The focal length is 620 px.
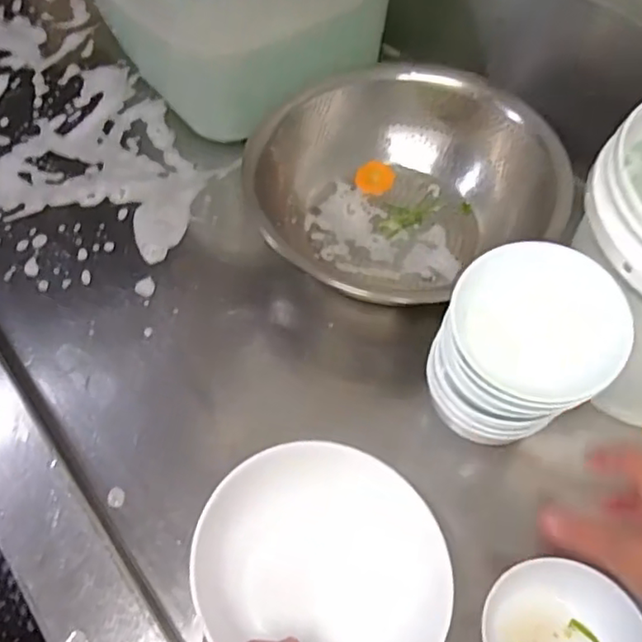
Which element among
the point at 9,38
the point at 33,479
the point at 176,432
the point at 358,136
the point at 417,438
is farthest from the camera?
the point at 9,38

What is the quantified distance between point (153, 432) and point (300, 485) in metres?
0.15

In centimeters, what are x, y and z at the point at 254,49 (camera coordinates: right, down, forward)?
(-7.4, -30.0, 68.2)

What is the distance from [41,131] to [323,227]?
1.218 feet

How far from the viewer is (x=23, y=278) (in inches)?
24.37

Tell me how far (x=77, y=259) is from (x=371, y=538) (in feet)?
1.34

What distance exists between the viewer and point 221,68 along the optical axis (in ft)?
2.27

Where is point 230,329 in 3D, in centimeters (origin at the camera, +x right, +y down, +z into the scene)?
(-8.8, 0.8, 59.2)

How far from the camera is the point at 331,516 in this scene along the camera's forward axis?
0.46 m

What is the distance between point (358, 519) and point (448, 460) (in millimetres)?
168

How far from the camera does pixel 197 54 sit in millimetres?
678

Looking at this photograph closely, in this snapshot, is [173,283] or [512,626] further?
[173,283]

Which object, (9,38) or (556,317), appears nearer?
(556,317)

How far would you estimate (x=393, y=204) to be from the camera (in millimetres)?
680

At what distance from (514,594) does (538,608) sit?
1.9 centimetres

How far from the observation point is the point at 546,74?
0.83 m

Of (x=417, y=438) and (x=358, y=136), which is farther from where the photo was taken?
(x=358, y=136)

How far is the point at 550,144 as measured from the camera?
23.25 inches

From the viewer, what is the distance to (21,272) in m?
0.62

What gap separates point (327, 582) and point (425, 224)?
1.225 ft

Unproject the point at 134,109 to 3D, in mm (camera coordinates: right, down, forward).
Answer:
(-232, -263, 754)

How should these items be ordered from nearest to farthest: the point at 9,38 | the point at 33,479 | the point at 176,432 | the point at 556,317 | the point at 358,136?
the point at 556,317, the point at 33,479, the point at 176,432, the point at 358,136, the point at 9,38

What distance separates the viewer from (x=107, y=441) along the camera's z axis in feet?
1.77
